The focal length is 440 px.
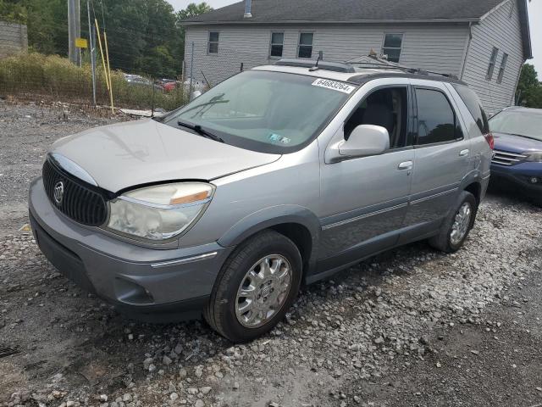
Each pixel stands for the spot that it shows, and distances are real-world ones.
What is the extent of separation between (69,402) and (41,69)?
12.5m

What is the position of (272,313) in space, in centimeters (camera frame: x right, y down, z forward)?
(1, 76, 304)

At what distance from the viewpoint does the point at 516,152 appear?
300 inches

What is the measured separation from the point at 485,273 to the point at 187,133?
3474mm

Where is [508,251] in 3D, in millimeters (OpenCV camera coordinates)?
(2944, 593, 5418)

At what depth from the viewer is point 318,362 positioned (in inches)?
114

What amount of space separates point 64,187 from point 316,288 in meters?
2.18

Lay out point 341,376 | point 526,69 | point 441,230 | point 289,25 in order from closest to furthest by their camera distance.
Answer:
1. point 341,376
2. point 441,230
3. point 289,25
4. point 526,69

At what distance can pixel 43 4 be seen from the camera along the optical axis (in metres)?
55.0

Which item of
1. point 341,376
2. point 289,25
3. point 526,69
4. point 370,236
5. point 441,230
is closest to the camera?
point 341,376

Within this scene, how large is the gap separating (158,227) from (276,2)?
2554 cm

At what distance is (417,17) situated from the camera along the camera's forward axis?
17578 millimetres

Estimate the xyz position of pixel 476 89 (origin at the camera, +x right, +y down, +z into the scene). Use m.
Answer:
(8.93, -4.95, 19.02)

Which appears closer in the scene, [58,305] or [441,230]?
[58,305]

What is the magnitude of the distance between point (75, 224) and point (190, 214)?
73cm

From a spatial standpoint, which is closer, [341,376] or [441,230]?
[341,376]

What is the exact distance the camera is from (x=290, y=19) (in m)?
21.5

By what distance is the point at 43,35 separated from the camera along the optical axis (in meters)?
20.1

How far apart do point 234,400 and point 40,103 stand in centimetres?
1162

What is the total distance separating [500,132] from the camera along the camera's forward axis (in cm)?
864

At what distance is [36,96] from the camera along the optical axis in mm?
12312

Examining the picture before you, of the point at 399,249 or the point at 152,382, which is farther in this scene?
the point at 399,249

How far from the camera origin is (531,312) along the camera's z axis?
3947 millimetres
